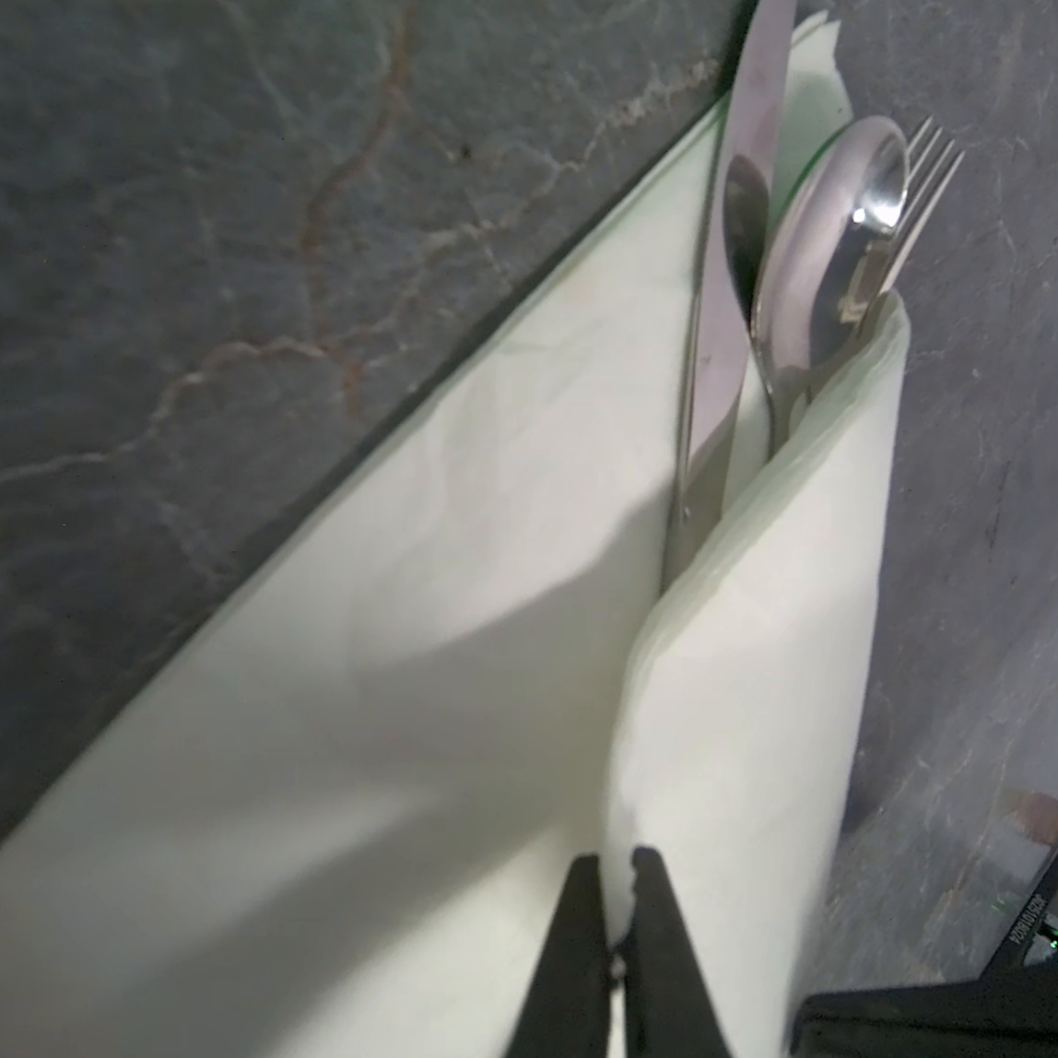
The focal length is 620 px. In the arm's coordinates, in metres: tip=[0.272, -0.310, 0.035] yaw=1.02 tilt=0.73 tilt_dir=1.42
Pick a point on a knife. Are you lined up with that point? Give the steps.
Knife: pixel (748, 184)
Going straight down, the gripper lands at: (539, 842)
Error right in the picture ≈ 0.043 m
Error up in the picture ≈ 0.102 m
Picture right, in the arm's axes = (cos(yaw), sin(yaw)) = (cos(1.02), sin(1.02)) = (0.523, 0.852)
Picture up, in the arm's axes = (-sin(yaw), cos(yaw)) = (-0.852, 0.523)
Move = error right × picture right + error up × picture up = 0.043 × (0.523, 0.852) + 0.102 × (-0.852, 0.523) = (-0.064, 0.090) m
Target = tip + move = (0.272, -0.310) + (-0.064, 0.090) = (0.208, -0.220) m
Distance to move = √((-0.064)² + 0.090²) = 0.110 m
Lined up (within 0.02 m)? 0.110 ≥ 0.02, so no
